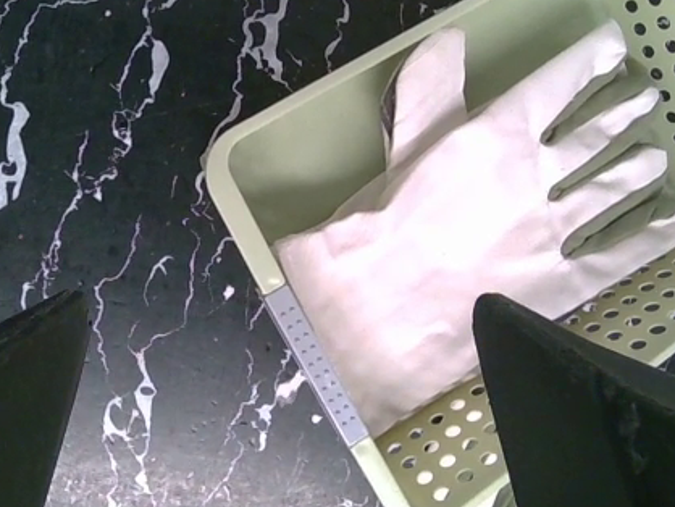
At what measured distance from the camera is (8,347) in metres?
0.104

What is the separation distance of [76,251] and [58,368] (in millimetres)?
190

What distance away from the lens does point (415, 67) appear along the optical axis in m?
0.313

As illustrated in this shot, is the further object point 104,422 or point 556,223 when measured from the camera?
point 556,223

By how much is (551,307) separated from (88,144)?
0.875ft

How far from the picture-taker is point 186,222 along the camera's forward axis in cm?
32.1

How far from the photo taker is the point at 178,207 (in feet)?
1.045

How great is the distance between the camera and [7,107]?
0.282 meters

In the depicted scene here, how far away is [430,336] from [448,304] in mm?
21

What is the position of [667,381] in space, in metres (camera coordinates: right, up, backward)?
(0.048, -0.019, -0.097)

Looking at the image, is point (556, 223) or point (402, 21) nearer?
point (402, 21)

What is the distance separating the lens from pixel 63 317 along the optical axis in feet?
0.422

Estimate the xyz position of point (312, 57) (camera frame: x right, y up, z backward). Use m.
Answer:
(-0.014, 0.105, -0.336)

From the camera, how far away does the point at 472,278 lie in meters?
0.364

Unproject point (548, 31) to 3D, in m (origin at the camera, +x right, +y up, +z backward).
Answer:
(0.126, 0.133, -0.383)

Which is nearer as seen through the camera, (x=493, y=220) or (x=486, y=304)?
(x=486, y=304)

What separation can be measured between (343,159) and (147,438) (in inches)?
7.11

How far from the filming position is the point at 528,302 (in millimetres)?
371

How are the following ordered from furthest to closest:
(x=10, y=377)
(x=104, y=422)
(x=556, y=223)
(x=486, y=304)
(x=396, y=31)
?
(x=556, y=223)
(x=396, y=31)
(x=104, y=422)
(x=486, y=304)
(x=10, y=377)

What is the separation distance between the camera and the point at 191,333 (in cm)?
33.0

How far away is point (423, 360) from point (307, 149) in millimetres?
132

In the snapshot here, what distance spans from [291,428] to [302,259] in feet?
0.354

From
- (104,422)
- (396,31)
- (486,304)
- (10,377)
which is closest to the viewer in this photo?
(10,377)
